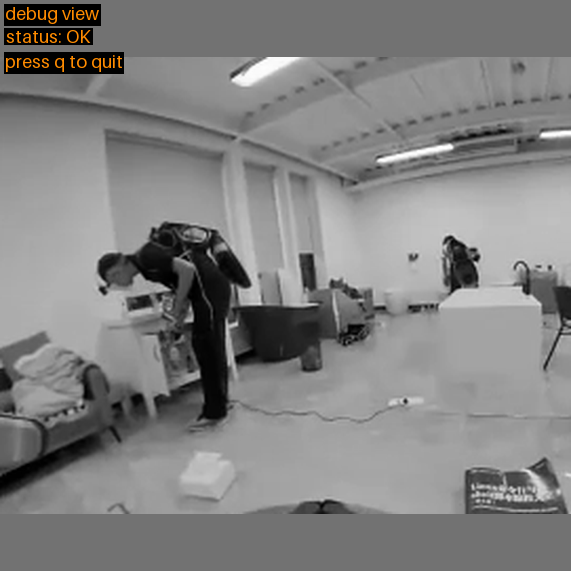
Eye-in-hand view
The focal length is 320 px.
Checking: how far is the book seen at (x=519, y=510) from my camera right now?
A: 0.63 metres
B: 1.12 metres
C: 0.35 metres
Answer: C: 0.35 metres
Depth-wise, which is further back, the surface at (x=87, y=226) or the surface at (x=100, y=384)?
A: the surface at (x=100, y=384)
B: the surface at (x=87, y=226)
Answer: B: the surface at (x=87, y=226)
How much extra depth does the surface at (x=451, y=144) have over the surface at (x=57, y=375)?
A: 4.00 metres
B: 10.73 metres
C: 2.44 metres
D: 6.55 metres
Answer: C: 2.44 metres
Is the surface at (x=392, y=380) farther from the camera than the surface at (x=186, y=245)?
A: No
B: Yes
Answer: B: Yes
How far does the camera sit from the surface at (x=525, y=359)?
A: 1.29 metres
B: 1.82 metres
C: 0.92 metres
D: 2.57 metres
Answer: B: 1.82 metres
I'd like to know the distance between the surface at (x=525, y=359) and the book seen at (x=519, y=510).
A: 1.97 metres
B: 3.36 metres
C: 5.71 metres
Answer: A: 1.97 metres
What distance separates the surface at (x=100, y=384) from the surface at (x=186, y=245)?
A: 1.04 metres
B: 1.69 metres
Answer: A: 1.04 metres
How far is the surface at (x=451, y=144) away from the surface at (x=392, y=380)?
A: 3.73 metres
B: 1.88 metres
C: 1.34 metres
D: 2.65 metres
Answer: A: 3.73 metres
